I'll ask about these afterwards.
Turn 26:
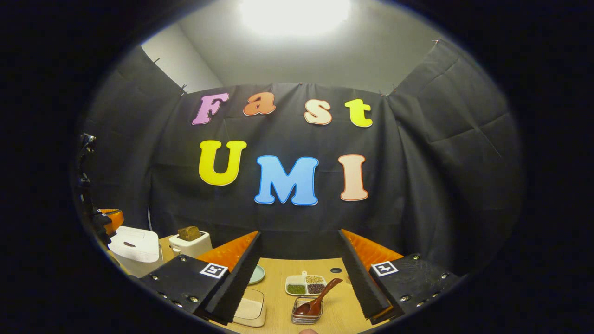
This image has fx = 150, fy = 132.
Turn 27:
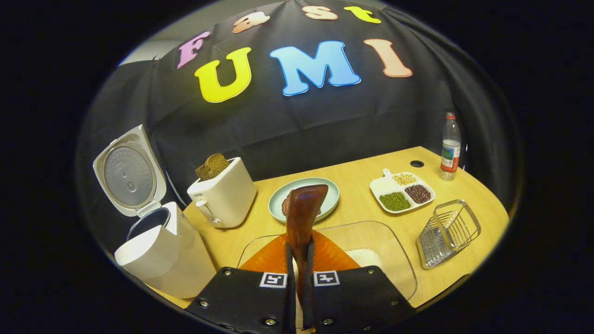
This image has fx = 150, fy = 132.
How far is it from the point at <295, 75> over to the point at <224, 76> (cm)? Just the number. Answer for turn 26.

120.3

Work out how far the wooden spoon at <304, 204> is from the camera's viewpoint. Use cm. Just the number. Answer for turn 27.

9.5

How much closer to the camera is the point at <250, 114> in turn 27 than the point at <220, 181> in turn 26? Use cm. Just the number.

20.8

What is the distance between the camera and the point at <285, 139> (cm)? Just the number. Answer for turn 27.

61.0

